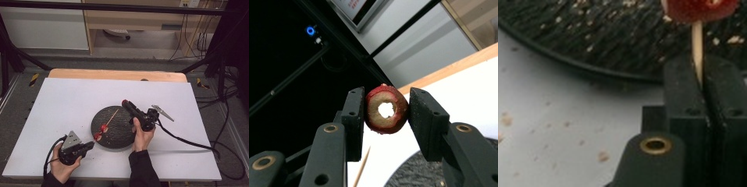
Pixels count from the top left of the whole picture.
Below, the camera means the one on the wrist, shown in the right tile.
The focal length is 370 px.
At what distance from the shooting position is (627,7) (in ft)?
0.60

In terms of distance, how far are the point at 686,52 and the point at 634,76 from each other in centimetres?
3.1

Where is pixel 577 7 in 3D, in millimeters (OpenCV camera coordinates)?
(-21, -41, 179)

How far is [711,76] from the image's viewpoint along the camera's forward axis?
0.301ft

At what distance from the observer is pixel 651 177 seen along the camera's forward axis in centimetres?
6.4

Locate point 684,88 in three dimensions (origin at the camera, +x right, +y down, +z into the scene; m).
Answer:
(0.015, -0.001, 0.088)

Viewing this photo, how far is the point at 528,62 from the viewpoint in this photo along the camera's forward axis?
177 mm

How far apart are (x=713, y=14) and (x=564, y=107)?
0.320 feet

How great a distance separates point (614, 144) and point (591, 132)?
0.01 metres

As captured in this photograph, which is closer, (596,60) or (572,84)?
(596,60)

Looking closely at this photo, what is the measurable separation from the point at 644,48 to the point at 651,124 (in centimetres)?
7.8

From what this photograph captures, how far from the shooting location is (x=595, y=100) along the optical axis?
0.17 meters

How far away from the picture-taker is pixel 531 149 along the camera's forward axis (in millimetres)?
154

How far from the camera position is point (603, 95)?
168mm

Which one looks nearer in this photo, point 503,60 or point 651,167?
point 651,167

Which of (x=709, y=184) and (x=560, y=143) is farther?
(x=560, y=143)

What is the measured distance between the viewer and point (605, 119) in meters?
0.16
